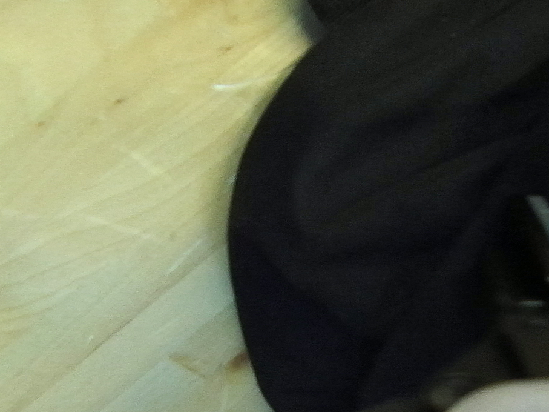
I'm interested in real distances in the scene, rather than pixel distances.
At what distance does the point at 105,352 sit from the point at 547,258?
194 millimetres

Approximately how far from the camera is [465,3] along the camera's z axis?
17.9 cm

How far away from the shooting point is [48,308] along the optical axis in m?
0.24

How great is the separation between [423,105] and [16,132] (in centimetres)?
12.2

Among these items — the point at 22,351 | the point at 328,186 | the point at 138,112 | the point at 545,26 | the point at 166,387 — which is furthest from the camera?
the point at 166,387

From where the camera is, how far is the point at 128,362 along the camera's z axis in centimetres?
27.0

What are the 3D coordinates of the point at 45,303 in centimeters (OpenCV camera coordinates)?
(-8.2, 3.6, 24.0)

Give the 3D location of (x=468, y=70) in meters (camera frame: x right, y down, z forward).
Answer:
(0.055, -0.038, 0.177)

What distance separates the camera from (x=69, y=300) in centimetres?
24.2

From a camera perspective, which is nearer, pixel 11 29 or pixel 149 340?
pixel 11 29

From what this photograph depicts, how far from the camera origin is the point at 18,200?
214 mm

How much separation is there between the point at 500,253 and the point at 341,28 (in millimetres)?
90

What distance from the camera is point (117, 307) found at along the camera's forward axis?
0.828ft

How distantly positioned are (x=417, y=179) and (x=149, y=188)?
0.10 metres

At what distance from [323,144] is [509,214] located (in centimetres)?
6.6

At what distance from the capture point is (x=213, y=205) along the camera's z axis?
0.24m

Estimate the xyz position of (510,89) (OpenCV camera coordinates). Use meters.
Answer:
(0.067, -0.033, 0.176)

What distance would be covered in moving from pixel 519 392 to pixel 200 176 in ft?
0.56

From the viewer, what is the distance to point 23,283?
0.760ft

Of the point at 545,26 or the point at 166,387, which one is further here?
the point at 166,387

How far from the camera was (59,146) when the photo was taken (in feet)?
0.69

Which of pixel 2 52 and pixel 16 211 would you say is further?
pixel 16 211

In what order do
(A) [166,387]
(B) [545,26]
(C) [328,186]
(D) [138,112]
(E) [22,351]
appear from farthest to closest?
(A) [166,387] → (E) [22,351] → (D) [138,112] → (C) [328,186] → (B) [545,26]
